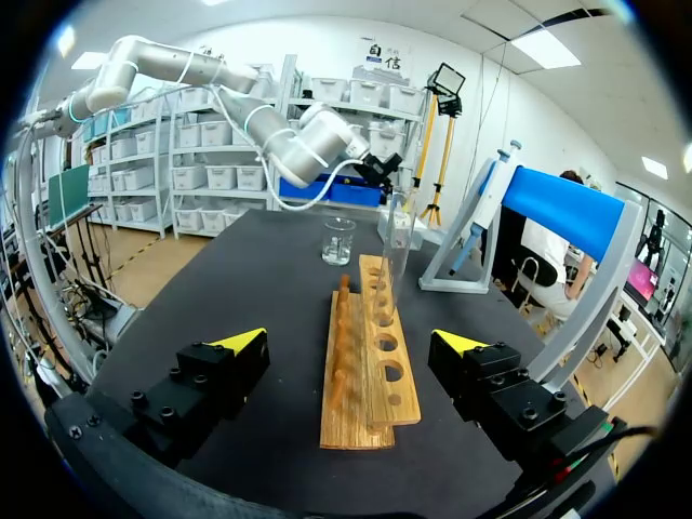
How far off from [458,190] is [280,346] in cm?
262.3

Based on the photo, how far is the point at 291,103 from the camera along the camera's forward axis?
1510 mm

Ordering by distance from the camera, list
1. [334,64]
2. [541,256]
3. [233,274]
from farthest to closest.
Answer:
[334,64]
[541,256]
[233,274]

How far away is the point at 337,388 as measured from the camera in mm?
194

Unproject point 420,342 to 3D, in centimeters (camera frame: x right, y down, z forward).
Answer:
(9.9, 12.6, 29.6)

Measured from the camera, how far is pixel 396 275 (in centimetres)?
18.5

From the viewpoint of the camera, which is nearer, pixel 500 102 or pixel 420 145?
pixel 420 145

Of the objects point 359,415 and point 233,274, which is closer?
point 359,415

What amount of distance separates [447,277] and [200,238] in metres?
2.396

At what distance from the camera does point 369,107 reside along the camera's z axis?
155.0 centimetres

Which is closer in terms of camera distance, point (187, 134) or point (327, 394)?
point (327, 394)

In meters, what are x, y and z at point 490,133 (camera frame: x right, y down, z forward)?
(1.663, -1.422, 2.068)

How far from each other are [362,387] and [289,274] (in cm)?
26.1

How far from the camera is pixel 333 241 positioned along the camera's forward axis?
439 millimetres

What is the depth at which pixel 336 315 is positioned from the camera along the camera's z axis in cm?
28.1

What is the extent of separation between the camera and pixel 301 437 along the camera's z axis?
0.519 ft

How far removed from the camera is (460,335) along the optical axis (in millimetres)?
303

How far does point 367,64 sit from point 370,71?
104mm

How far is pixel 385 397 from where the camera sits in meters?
0.133

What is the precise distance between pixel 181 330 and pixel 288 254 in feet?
0.924

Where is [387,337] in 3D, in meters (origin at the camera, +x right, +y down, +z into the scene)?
(0.032, 0.074, 0.188)

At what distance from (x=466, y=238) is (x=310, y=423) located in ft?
9.312

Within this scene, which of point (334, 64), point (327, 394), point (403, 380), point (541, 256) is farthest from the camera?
point (334, 64)
